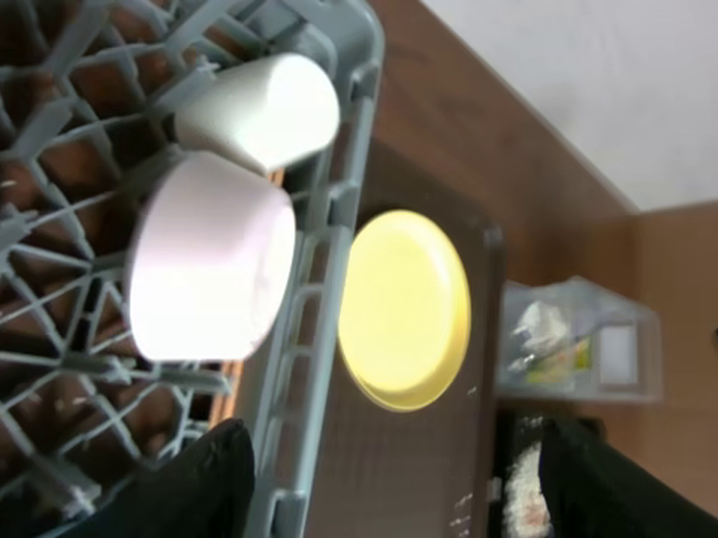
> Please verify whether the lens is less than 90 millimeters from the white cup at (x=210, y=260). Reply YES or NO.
NO
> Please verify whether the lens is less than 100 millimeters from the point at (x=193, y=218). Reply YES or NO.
NO
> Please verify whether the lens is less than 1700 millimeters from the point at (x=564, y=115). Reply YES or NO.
YES
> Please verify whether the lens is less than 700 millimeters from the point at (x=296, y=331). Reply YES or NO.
YES
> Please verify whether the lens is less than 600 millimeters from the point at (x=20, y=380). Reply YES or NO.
YES
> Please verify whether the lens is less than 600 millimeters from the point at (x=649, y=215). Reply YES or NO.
NO
